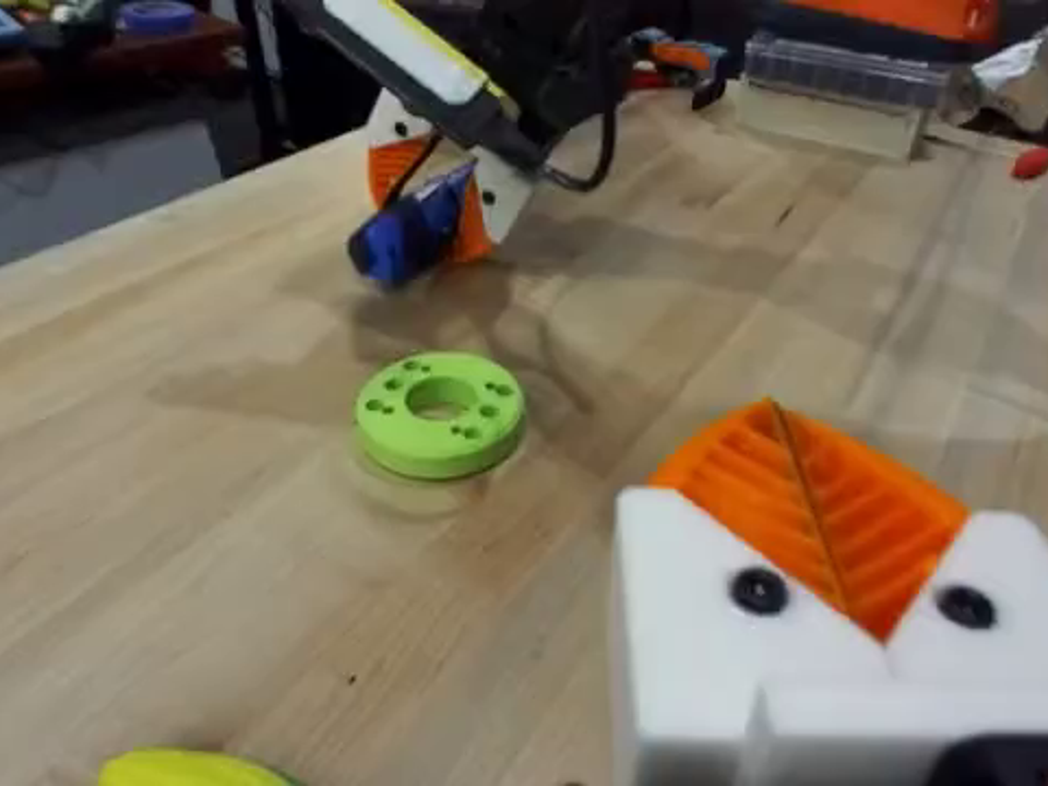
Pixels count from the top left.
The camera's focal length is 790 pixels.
Q: Determine whether the lime-green disc is narrower than 50 millimeters. Write 1 for yes and 0 for no.
A: 0
